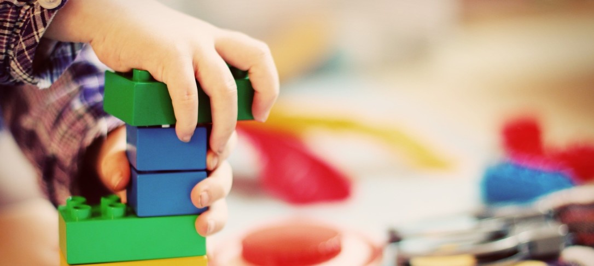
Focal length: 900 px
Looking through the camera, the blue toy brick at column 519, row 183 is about 24 inches away.
